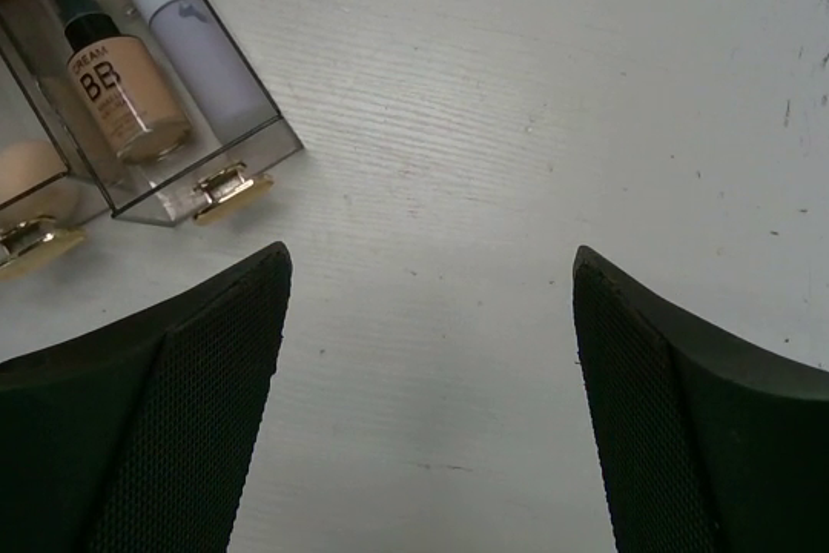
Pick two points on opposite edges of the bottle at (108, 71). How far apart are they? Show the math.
True span ≈ 3.6 cm
Edge pixels: (77, 91), (146, 48)
Span in pixels = √((146 - 77)² + (91 - 48)²) = 81 px
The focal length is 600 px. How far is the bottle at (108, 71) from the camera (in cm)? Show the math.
Depth = focal length × true span / span in pixels = 600 × 3.6 / 81 = 26.7 cm
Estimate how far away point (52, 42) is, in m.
0.311
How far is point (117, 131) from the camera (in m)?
0.271
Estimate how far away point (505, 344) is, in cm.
30.6
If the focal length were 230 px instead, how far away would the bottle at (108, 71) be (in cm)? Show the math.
Depth = focal length × true span / span in pixels = 230 × 3.6 / 81 = 10.2 cm
